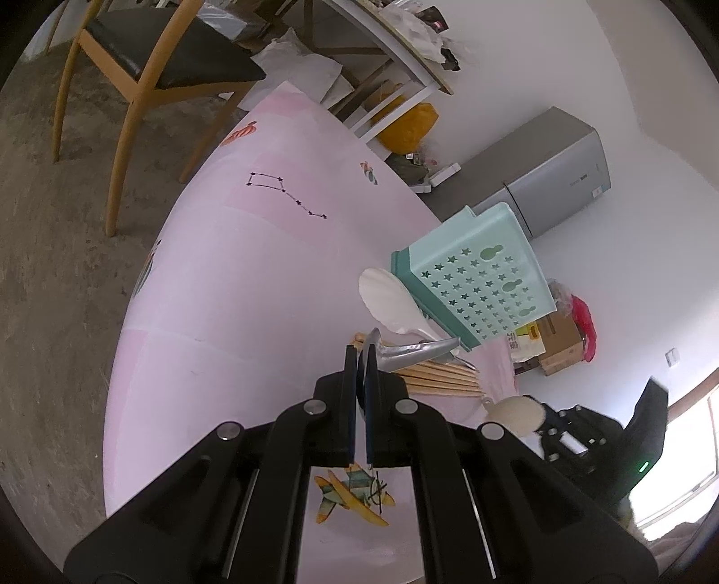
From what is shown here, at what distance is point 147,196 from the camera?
545 millimetres

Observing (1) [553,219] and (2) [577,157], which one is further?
(1) [553,219]

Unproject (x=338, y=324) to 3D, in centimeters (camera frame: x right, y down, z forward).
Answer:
(-1.7, 2.7, 19.5)

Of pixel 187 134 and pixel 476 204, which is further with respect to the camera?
pixel 476 204

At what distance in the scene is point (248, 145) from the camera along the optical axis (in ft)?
0.738

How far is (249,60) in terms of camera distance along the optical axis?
0.425m

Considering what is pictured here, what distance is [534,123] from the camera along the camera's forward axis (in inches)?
62.86

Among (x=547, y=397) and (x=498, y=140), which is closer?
(x=547, y=397)

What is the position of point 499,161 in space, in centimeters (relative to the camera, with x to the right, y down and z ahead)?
(102.9, -93.0, 172.2)

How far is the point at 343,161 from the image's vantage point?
347 millimetres

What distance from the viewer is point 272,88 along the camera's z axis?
102.3 centimetres

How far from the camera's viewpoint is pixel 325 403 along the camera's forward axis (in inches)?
3.24

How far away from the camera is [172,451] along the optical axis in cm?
8.0

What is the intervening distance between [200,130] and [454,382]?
1.108 meters

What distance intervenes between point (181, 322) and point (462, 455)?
13.3 centimetres

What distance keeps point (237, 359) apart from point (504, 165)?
6.887 feet

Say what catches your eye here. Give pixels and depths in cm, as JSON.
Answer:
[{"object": "metal spoon", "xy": [416, 349], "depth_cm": 13.6}, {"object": "pink table", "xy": [234, 288], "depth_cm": 14.3}]

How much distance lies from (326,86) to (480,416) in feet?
4.817
